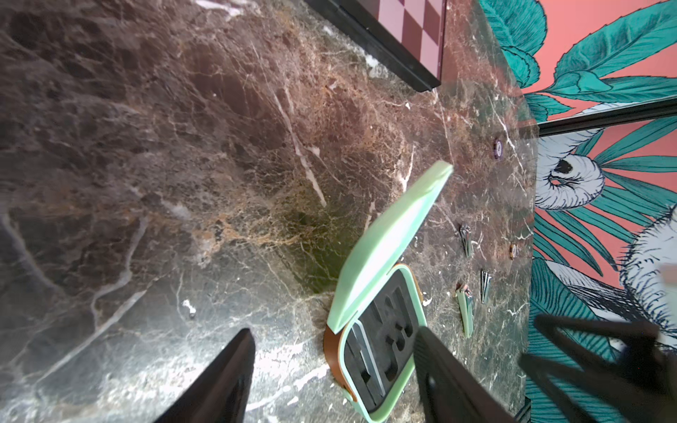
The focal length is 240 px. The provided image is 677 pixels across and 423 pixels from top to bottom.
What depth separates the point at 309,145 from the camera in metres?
0.18

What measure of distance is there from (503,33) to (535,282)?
23.70 inches

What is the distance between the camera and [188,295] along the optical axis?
0.430 feet

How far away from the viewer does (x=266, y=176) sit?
16.0 centimetres

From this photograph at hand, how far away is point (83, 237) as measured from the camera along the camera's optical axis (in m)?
0.10

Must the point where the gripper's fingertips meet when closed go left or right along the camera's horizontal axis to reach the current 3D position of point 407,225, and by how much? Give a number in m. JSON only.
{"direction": "right", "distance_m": 0.035}

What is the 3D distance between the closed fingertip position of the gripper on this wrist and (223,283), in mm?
81

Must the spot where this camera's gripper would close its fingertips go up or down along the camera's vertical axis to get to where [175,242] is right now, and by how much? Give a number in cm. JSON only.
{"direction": "up", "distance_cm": 3.2}

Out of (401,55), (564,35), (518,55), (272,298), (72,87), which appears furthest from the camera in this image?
(518,55)

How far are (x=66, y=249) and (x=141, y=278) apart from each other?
30 millimetres

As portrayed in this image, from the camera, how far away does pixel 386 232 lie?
0.10 m

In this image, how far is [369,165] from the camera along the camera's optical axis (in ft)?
0.74

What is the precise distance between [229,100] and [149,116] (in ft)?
0.14

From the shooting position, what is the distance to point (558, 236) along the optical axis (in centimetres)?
65.1

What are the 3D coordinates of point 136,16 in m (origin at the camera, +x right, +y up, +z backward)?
(-0.096, 0.087, -0.116)

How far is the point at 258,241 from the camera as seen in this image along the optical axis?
157 millimetres

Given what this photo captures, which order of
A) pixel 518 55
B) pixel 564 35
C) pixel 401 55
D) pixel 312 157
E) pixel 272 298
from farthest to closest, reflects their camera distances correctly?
pixel 518 55, pixel 564 35, pixel 401 55, pixel 312 157, pixel 272 298

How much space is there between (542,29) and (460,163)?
0.35 meters

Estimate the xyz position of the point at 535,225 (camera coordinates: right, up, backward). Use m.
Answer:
(0.593, -0.055, -0.694)

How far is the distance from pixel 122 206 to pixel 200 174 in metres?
0.04

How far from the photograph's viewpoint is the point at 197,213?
13.4 centimetres

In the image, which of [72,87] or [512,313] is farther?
[512,313]

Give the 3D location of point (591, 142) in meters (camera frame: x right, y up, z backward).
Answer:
(0.703, 0.160, -0.642)

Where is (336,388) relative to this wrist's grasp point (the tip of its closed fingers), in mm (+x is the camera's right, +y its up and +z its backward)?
(3, -94, -105)

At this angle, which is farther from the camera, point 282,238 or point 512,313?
point 512,313

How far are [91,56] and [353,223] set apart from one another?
18.3 centimetres
